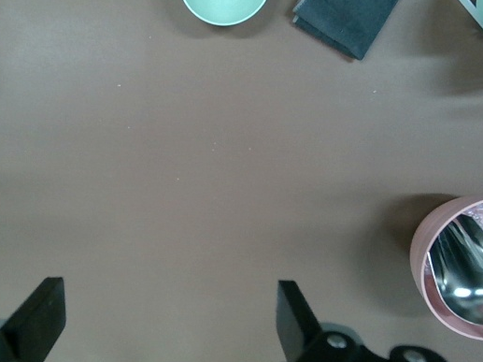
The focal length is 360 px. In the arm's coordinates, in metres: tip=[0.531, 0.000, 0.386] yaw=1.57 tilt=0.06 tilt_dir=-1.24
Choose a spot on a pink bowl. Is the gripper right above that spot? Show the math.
Pink bowl: at (434, 223)
Spot straight below the gripper: (203, 161)
Offset right in the picture: about 0.307 m
Offset up in the picture: about -0.073 m
Picture right, in the arm's axes = (cos(yaw), sin(yaw)) = (cos(1.57), sin(1.57)) = (0.001, 1.000)
Picture up, in the arm's axes = (-sin(yaw), cos(yaw)) = (-1.000, 0.001)
Move = offset right * picture right + offset up * picture up = 0.307 * (0.001, 1.000) + (-0.073) * (-1.000, 0.001) = (0.073, 0.307) m
Target = tip + move = (0.531, 0.000) + (0.073, 0.307) = (0.604, 0.307) m
Distance to move = sqrt(0.073^2 + 0.307^2) = 0.316 m
Lined up (within 0.02 m)? 0.316 >= 0.02, so no
